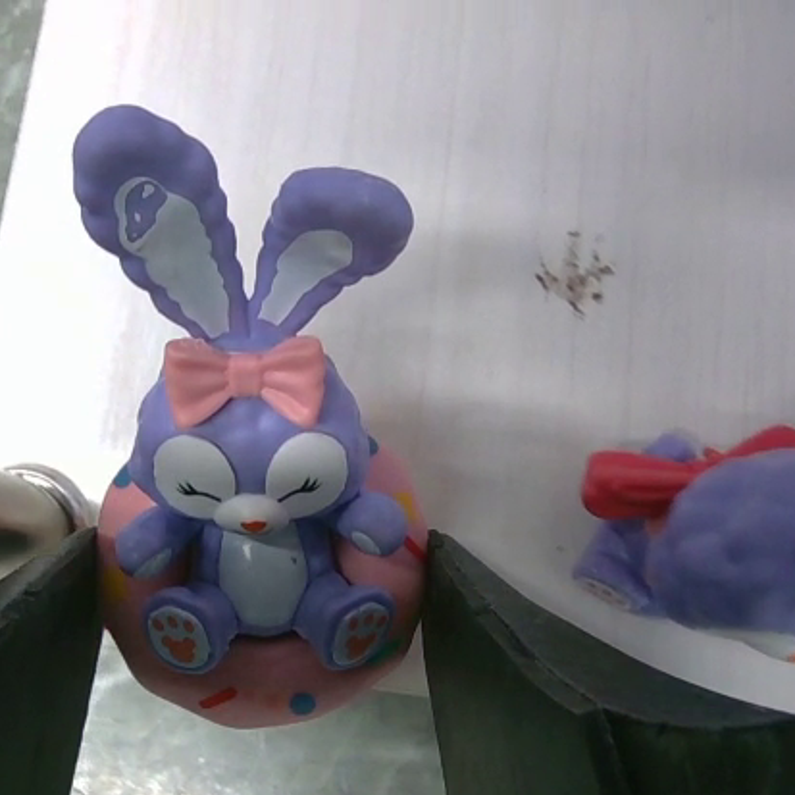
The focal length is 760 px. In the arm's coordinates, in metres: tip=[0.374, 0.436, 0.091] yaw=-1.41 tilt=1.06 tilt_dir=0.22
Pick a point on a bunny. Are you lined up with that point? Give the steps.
Bunny: at (249, 461)
Spot straight below the gripper: (261, 551)
Offset right in the image ≈ 0.005 m
Offset up in the image ≈ 0.010 m
Image right, in the arm's axes = (cos(yaw), sin(yaw)) = (cos(-1.41), sin(-1.41)) = (0.160, -0.987)
Image up, in the arm's axes = (-sin(yaw), cos(yaw)) = (0.987, 0.160)
Move = offset right · image right + offset up · image up = 0.005 · (0.160, -0.987) + 0.010 · (0.987, 0.160) = (0.011, -0.003) m
Goal = tip + move = (0.374, 0.436) + (0.011, -0.003) = (0.385, 0.433) m
Length of the move = √(0.011² + (-0.003)²) = 0.011 m
Lined up (within 0.02 m)? 0.011 < 0.02, so yes
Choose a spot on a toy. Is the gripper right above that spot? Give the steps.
Toy: at (755, 543)
Spot straight below the gripper: (261, 551)
Offset right in the image ≈ 0.075 m
Offset up in the image ≈ -0.002 m
Image right, in the arm's axes = (cos(yaw), sin(yaw)) = (cos(-1.41), sin(-1.41)) = (0.160, -0.987)
Image up, in the arm's axes = (-sin(yaw), cos(yaw)) = (0.987, 0.160)
Move = offset right · image right + offset up · image up = 0.075 · (0.160, -0.987) + (-0.002) · (0.987, 0.160) = (0.010, -0.074) m
Goal = tip + move = (0.374, 0.436) + (0.010, -0.074) = (0.384, 0.362) m
Length of the move = √(0.010² + (-0.074)²) = 0.075 m
Lined up (within 0.02 m)? 0.075 ≥ 0.02, so no
